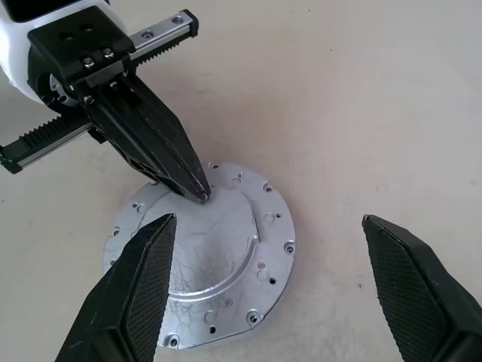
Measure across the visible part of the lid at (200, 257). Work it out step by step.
Real size: about 6.7 cm
Edges: (182, 197), (226, 338)
Size in the image = sqrt((226 - 182)^2 + (338 - 197)^2) = 148 px
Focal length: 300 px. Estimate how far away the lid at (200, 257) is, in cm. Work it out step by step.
Depth = focal length * real size / size in the image = 300 * 6.7 / 148 = 13.6 cm
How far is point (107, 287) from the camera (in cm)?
6.6
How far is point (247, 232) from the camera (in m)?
0.141
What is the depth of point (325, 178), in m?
0.193
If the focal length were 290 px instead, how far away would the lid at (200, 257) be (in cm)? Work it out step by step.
Depth = focal length * real size / size in the image = 290 * 6.7 / 148 = 13.1 cm
